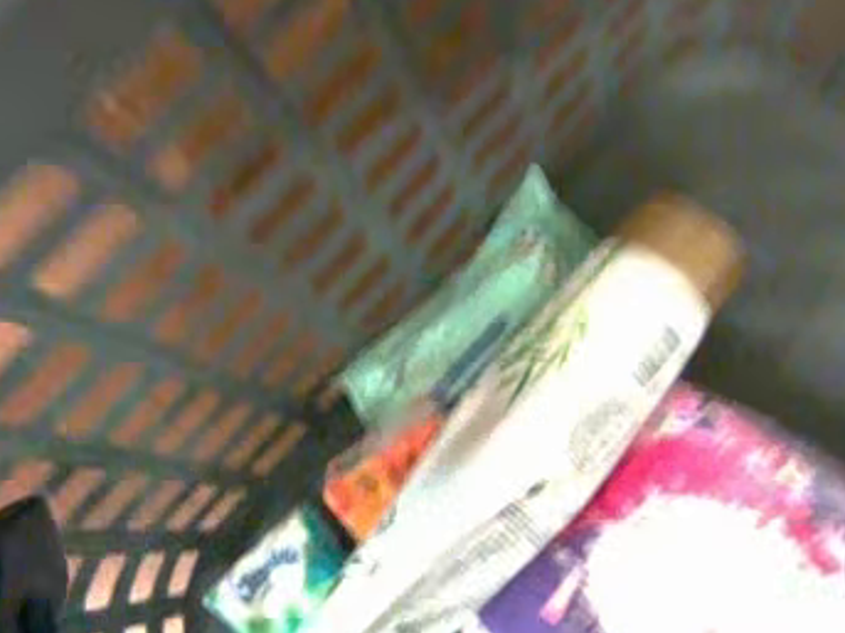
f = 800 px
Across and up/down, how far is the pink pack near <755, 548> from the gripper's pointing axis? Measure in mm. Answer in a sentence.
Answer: To line the gripper up with the pink pack near <755, 548> in its own frame, it should move 97 mm right and 130 mm down.
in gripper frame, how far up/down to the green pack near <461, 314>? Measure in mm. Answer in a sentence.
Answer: The up/down move of the end effector in its own frame that lines it up with the green pack near <461, 314> is 84 mm down.
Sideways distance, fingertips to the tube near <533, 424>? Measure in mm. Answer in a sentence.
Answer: To line the gripper up with the tube near <533, 424>, it needs to move 23 mm right.
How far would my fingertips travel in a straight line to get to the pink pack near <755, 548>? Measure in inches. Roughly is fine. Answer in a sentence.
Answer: The distance from the fingertips to the pink pack near <755, 548> is 8 in.
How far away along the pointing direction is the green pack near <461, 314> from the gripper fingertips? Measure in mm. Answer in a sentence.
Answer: Along where the gripper points, the separation between its tips and the green pack near <461, 314> is 198 mm.
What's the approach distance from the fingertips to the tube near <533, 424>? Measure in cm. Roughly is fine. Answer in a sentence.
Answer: Measured along the approach axis, the fingertips are short of the tube near <533, 424> by 14 cm.
